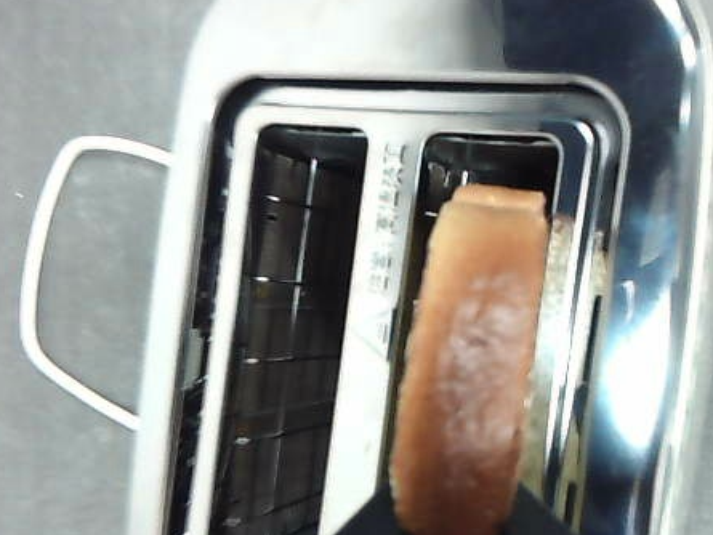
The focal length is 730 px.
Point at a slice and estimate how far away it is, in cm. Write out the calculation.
Location: (465, 340)
Edges: (395, 438), (522, 454)
Span in pixels = sqrt((522 - 395)**2 + (454 - 438)**2) = 128 px
Actual span ~ 1.7 cm
Distance from the camera = focal length * actual span / span in pixels = 730 * 1.7 / 128 = 9.7 cm
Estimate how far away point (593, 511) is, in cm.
17.5
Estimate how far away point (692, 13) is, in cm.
17.2
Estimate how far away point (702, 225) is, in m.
0.17
